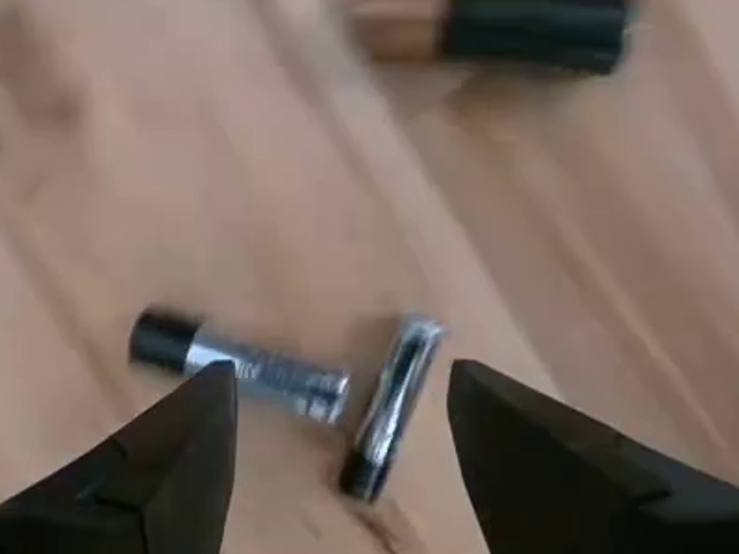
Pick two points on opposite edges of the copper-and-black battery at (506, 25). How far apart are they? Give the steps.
True size ≈ 5.0 cm
Opposite edges: (352, 16), (627, 33)
Size in pixels = √((627 - 352)² + (33 - 16)²) = 276 px
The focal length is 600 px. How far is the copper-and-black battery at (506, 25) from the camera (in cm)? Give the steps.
Distance from the camera = focal length × true size / size in pixels = 600 × 5.0 / 276 = 10.9 cm
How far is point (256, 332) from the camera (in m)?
0.136
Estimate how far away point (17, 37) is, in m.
0.137
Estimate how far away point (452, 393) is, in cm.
10.5
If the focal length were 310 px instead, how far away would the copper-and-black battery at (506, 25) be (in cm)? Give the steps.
Distance from the camera = focal length × true size / size in pixels = 310 × 5.0 / 276 = 5.6 cm
